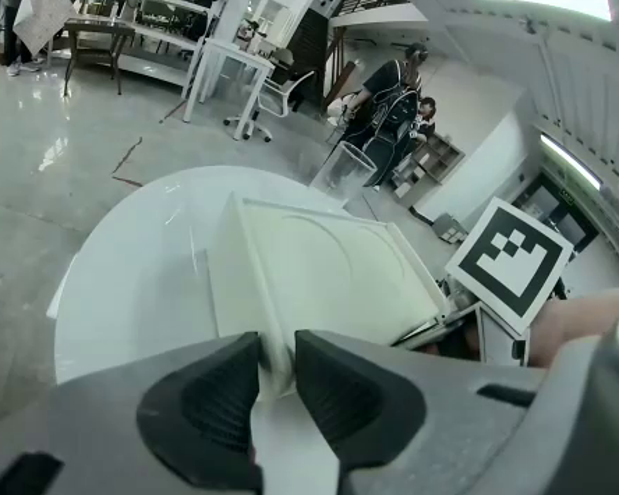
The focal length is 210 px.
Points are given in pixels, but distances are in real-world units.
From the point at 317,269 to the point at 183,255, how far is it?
139 mm

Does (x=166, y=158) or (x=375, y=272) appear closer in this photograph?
(x=375, y=272)

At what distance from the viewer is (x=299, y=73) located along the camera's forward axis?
1.585 meters

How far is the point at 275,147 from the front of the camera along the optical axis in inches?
83.34

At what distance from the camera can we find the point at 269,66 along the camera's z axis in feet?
4.387

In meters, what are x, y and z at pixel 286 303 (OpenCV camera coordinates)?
(-0.014, 0.036, 0.132)

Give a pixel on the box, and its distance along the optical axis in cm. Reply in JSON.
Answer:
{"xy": [311, 272], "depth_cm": 14.4}

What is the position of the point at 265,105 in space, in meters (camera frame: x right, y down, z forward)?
(-0.379, -1.352, 1.709)

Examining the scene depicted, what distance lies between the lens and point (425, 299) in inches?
8.78

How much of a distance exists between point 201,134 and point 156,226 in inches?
70.53

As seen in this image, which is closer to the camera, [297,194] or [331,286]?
[331,286]

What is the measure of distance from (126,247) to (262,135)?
239.0 cm

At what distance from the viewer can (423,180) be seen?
322.8 cm

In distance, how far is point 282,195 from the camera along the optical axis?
342 millimetres

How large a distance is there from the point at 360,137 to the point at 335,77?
3.886 meters

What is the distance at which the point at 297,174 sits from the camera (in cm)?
199.8

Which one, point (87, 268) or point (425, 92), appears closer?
point (87, 268)

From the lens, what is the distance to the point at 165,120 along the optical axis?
1.335 meters
